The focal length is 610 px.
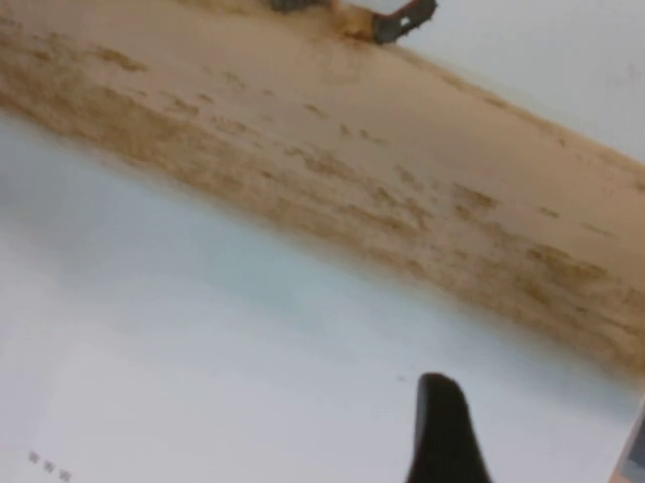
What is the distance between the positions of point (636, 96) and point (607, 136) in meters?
0.011

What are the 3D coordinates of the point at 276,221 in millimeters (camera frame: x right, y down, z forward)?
(-12, -9, 161)

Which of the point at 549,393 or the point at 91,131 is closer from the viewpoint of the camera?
the point at 549,393

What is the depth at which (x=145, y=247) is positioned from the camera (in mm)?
171

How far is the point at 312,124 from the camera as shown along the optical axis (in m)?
0.160

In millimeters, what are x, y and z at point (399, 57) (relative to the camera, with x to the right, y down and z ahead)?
(20, -50, 154)

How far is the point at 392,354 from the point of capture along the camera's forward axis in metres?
0.152

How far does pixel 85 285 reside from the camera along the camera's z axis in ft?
0.578

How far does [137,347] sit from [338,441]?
61 mm

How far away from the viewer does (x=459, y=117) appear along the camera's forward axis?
0.492ft

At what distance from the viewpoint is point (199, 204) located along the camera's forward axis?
0.549 feet

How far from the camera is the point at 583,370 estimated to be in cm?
14.0

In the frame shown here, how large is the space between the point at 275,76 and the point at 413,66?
0.036m

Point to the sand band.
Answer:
(333, 161)

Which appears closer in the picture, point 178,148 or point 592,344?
point 592,344

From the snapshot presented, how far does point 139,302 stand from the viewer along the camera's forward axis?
0.562 feet

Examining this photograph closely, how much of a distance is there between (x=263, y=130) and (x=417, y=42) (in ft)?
0.148
